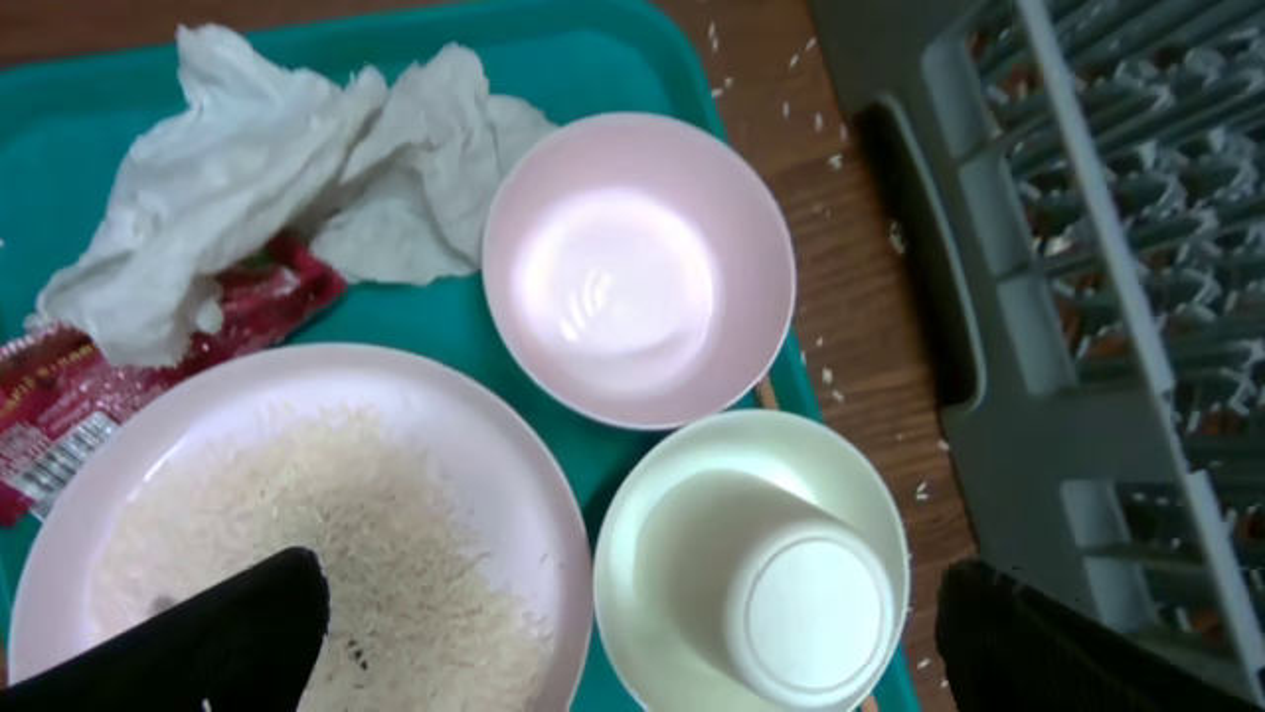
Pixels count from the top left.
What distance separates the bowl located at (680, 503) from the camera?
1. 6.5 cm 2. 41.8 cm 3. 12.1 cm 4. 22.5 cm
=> 4.
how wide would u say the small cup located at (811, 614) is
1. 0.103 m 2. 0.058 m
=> 2.
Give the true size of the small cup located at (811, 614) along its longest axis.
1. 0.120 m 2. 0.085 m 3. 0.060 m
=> 2.
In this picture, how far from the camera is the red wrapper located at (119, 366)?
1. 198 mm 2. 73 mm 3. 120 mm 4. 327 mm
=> 1.
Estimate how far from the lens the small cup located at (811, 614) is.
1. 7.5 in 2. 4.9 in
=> 1.
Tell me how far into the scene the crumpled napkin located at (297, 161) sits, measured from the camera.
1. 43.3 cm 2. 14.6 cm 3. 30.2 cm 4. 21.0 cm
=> 4.
